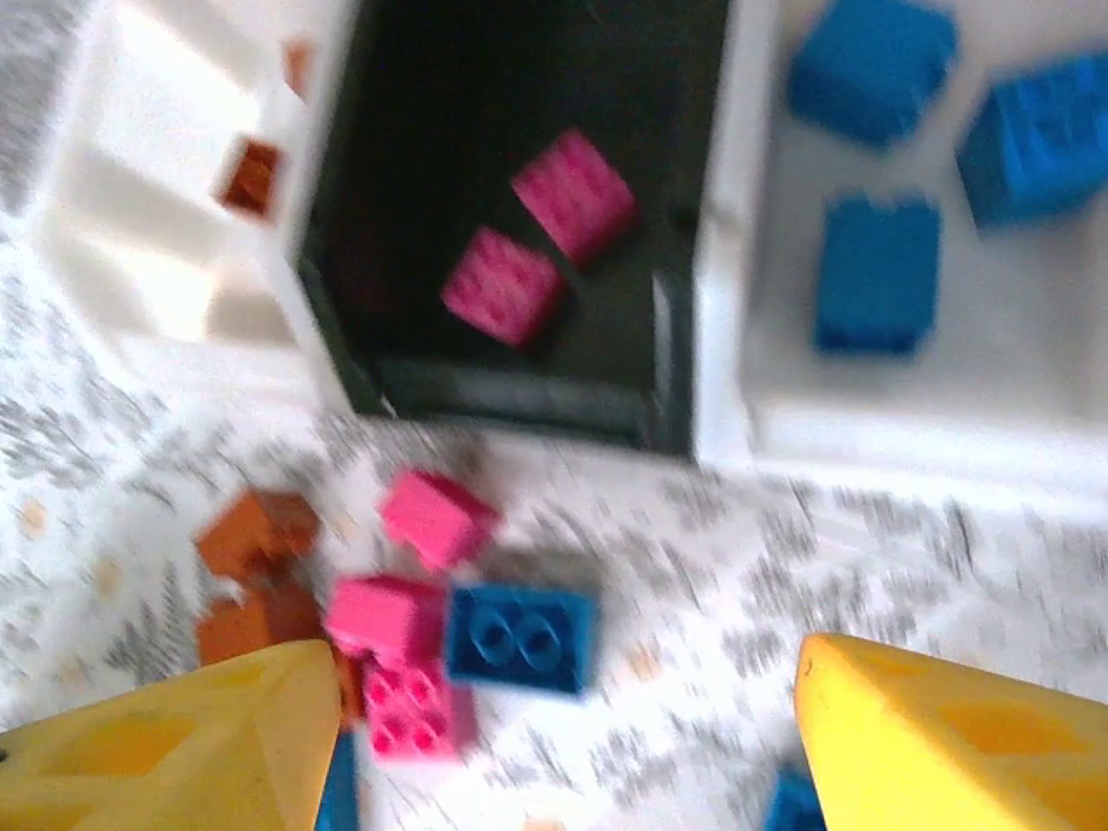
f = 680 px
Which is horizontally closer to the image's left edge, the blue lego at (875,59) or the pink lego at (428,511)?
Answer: the pink lego
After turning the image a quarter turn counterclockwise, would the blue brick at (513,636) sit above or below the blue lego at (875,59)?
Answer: below
